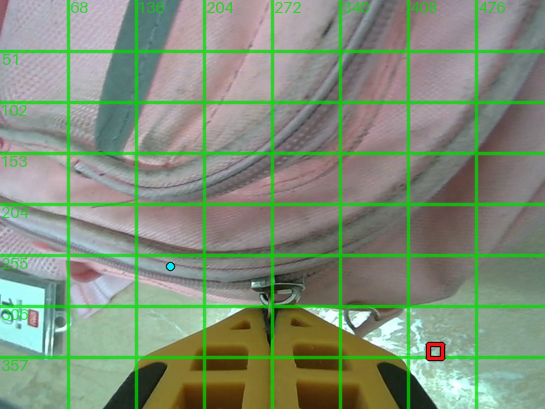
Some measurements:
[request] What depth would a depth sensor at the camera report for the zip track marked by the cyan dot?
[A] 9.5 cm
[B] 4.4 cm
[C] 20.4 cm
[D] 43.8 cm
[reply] A
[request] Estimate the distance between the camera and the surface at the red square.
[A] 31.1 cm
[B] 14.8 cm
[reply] B
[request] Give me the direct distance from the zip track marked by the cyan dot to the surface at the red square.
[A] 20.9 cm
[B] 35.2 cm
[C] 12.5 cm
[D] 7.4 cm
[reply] C
